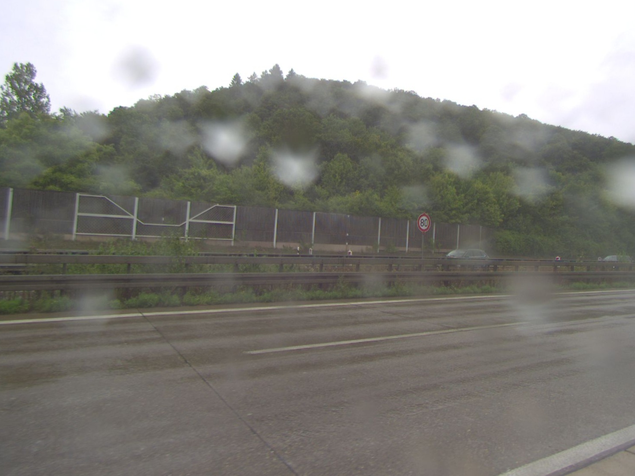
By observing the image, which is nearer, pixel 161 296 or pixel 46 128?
pixel 161 296

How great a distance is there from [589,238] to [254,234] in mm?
53155

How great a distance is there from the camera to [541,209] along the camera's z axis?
205 feet

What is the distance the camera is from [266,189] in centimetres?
4005

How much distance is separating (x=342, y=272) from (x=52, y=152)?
1144 inches

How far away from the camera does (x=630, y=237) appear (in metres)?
68.9

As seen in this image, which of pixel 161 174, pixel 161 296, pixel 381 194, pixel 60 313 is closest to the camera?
pixel 60 313

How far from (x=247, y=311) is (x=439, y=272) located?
23.9 feet

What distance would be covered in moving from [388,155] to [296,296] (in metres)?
49.4

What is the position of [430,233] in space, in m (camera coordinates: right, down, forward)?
(4.71, -0.19, 17.74)

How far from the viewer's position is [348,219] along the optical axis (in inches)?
1697

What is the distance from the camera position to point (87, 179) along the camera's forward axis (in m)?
31.7

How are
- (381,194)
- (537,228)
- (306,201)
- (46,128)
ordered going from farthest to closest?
(537,228), (381,194), (306,201), (46,128)

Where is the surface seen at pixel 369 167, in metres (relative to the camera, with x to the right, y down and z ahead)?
(6.74, -8.84, 55.09)

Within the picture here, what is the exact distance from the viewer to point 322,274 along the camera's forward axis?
40.4 feet

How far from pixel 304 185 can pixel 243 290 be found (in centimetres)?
3811

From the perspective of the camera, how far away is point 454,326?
7825 mm

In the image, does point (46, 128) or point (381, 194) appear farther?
point (381, 194)

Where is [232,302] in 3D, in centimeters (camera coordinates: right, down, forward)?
(-208, 153, 1042)

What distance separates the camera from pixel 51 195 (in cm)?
3018

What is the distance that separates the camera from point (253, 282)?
39.5ft

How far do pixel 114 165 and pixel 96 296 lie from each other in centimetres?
2994

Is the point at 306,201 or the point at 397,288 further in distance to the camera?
the point at 306,201
